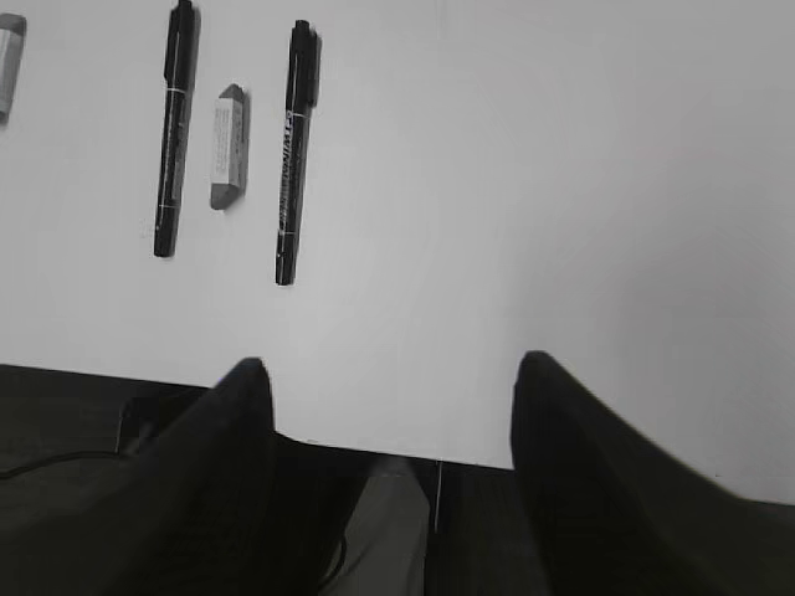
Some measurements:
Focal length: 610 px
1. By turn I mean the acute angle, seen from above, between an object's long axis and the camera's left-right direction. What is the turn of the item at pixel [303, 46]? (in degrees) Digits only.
86
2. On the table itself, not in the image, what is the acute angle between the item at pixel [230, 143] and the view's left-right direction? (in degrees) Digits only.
86
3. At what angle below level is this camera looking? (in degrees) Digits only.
82
